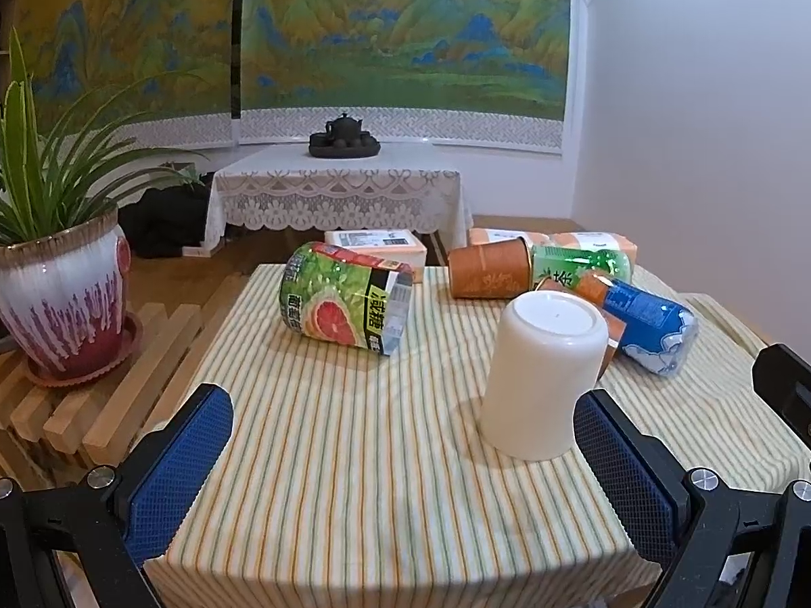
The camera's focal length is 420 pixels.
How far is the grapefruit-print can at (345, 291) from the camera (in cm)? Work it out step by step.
True size ~ 7.9 cm
Opposite edges: (333, 343), (355, 253)
Size in pixels = sqrt((355 - 333)**2 + (343 - 253)**2) = 93 px
Depth = focal length * true size / size in pixels = 420 * 7.9 / 93 = 35.7 cm
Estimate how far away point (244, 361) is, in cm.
33.7
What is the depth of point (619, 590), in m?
0.19
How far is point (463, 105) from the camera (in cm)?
173.1
